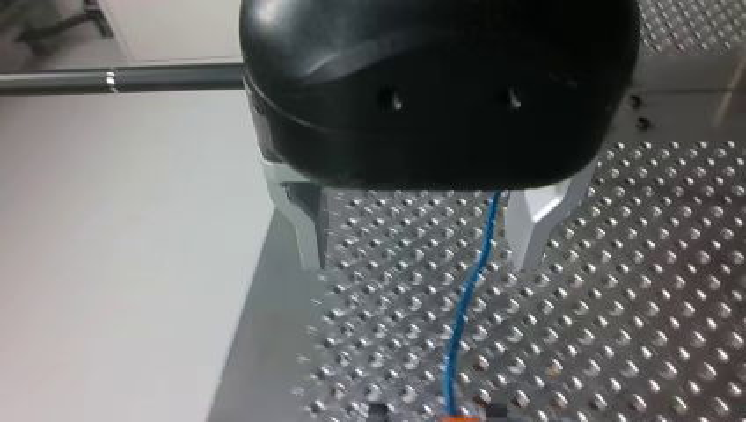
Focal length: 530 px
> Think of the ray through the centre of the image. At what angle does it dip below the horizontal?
Around 46°
